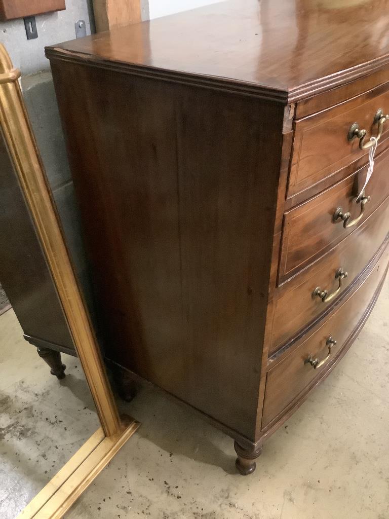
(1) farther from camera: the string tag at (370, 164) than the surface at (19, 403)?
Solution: No
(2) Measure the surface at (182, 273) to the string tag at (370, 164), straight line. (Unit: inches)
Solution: 16.1 inches or so.
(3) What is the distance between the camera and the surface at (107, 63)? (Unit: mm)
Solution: Approximately 1083 millimetres.
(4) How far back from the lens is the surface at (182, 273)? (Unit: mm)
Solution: Looks like 1244 millimetres.
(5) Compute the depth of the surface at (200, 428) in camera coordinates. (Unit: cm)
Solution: That's 160.8 centimetres.
